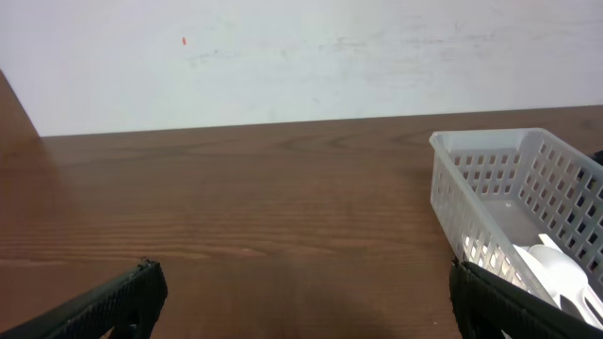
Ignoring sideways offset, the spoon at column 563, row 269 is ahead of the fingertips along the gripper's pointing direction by 12.8 cm.
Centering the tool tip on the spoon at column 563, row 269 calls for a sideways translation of 22.6 cm to the right.
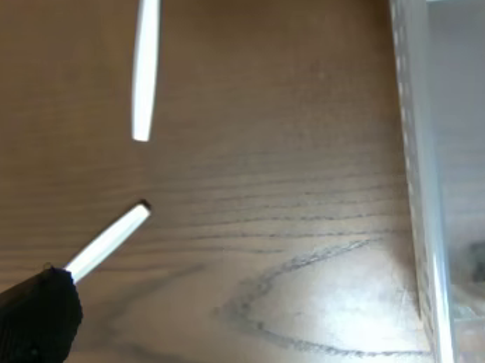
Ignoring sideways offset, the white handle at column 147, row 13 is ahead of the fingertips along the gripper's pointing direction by 18.9 cm.
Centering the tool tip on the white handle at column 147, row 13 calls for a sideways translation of 7.6 cm to the left.
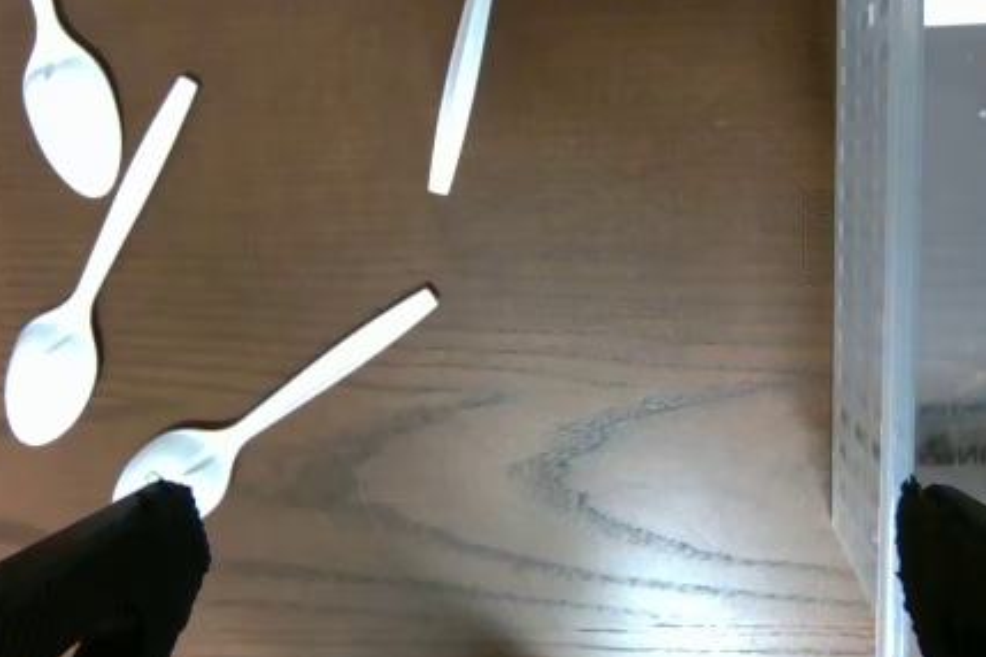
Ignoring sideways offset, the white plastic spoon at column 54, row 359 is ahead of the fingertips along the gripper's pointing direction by 18.5 cm.
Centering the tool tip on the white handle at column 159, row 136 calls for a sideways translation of 15.2 cm to the left.
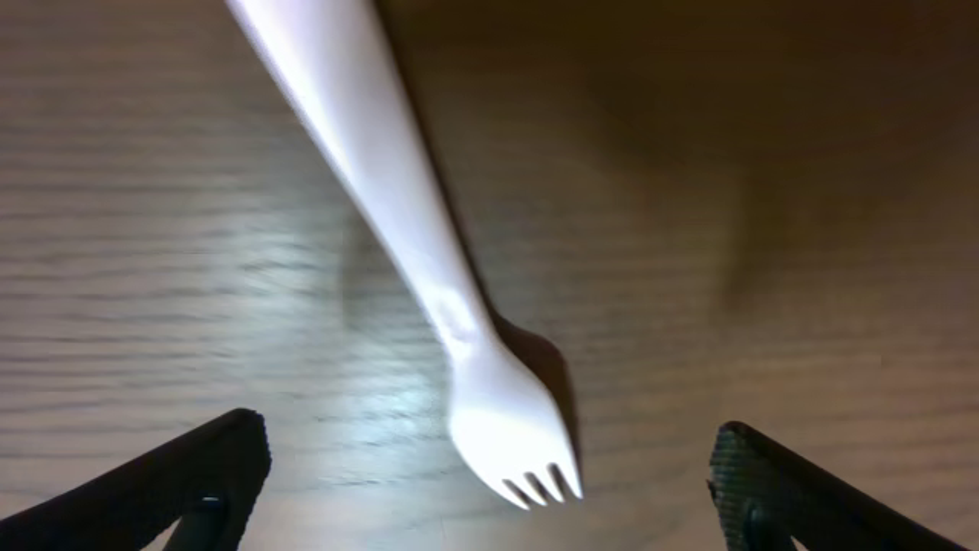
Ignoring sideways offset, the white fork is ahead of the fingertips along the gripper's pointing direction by 2.9 cm.
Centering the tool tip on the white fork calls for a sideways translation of 3.1 cm to the left.
